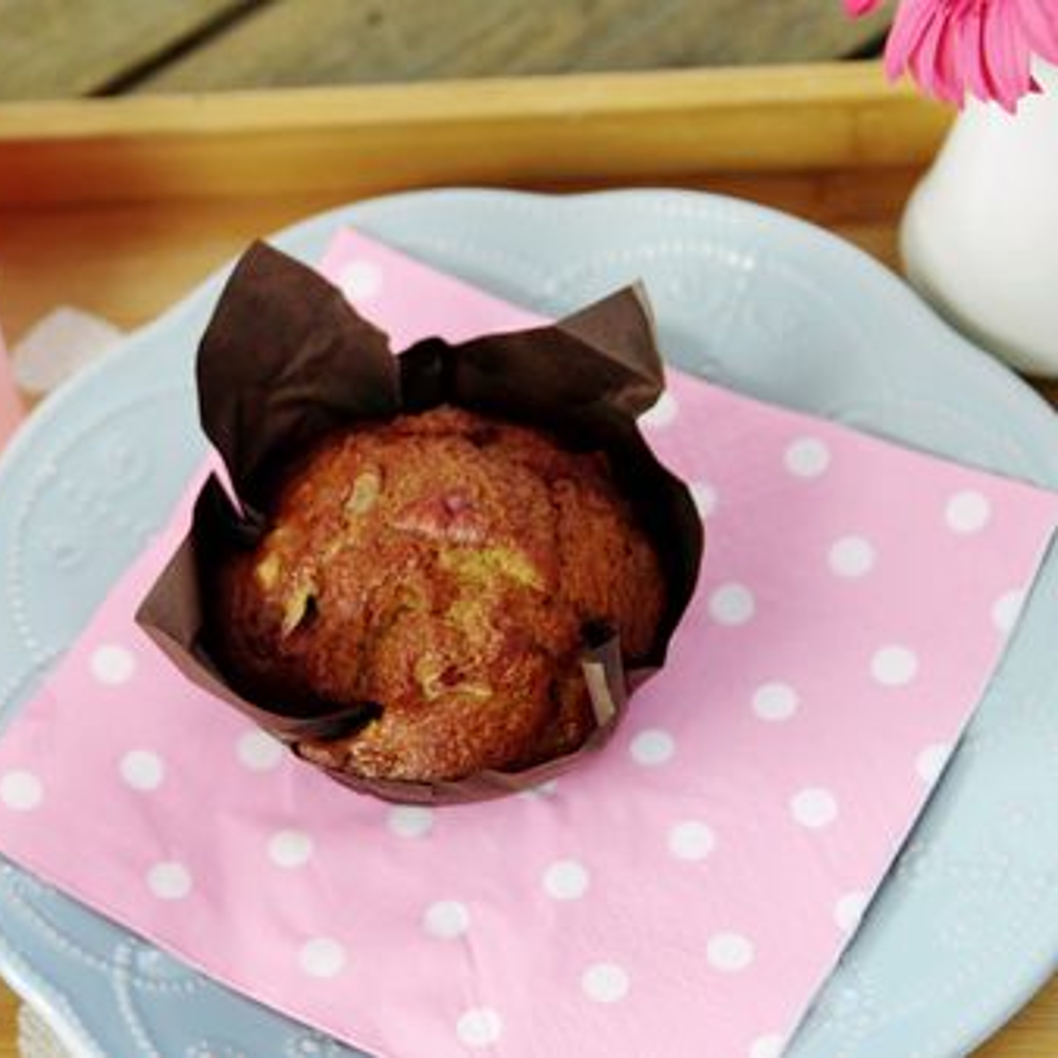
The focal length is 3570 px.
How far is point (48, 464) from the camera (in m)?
0.660
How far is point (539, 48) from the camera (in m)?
0.736
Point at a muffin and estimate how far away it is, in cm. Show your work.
Position in the image: (439, 593)
Opposite edges: (208, 624), (658, 564)
Size in the image = sqrt((658 - 208)**2 + (624 - 564)**2) = 454 px
True size ~ 7.5 cm
Distance from the camera = focal length * true size / size in the image = 3570 * 7.5 / 454 = 59.0 cm
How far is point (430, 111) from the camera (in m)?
0.680
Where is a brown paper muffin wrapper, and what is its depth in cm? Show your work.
Position in the image: (352, 377)
Opposite edges: (220, 452), (683, 489)
Size in the image = sqrt((683 - 220)**2 + (489 - 452)**2) = 464 px
True size ~ 7.9 cm
Distance from the camera = focal length * true size / size in the image = 3570 * 7.9 / 464 = 60.8 cm
